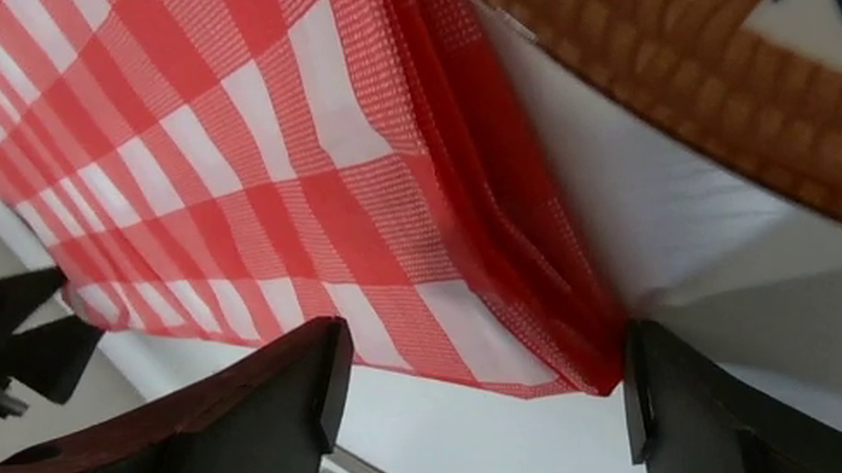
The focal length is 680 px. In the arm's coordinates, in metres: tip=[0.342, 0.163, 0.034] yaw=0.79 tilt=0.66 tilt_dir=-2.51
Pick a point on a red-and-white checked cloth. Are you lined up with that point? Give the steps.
Red-and-white checked cloth: pixel (247, 118)
Where the gripper would land if it went straight down: (495, 323)
Gap right in the picture ≈ -0.091 m
Gap up in the picture ≈ 0.015 m
Picture right, in the arm's axes = (cos(yaw), sin(yaw)) = (cos(0.79), sin(0.79)) = (0.704, 0.710)
Picture up, in the arm's axes = (-sin(yaw), cos(yaw)) = (-0.710, 0.704)
Move = gap right × picture right + gap up × picture up = -0.091 × (0.704, 0.710) + 0.015 × (-0.710, 0.704) = (-0.075, -0.054) m
Target = tip + move = (0.342, 0.163) + (-0.075, -0.054) = (0.267, 0.109) m
Distance to move = √((-0.075)² + (-0.054)²) = 0.092 m
Lined up (within 0.02 m)? 0.092 ≥ 0.02, so no
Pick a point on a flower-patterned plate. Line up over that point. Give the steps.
Flower-patterned plate: pixel (818, 9)
Where the gripper would land if it went straight down: (495, 323)
Gap right in the picture ≈ 0.049 m
Gap up in the picture ≈ 0.091 m
Picture right, in the arm's axes = (cos(yaw), sin(yaw)) = (cos(0.79), sin(0.79)) = (0.704, 0.710)
Picture up, in the arm's axes = (-sin(yaw), cos(yaw)) = (-0.710, 0.704)
Move = gap right × picture right + gap up × picture up = 0.049 × (0.704, 0.710) + 0.091 × (-0.710, 0.704) = (-0.030, 0.099) m
Target = tip + move = (0.342, 0.163) + (-0.030, 0.099) = (0.312, 0.262) m
Distance to move = √((-0.030)² + 0.099²) = 0.103 m
Lined up to begin with (within 0.02 m)? 0.103 ≥ 0.02, so no
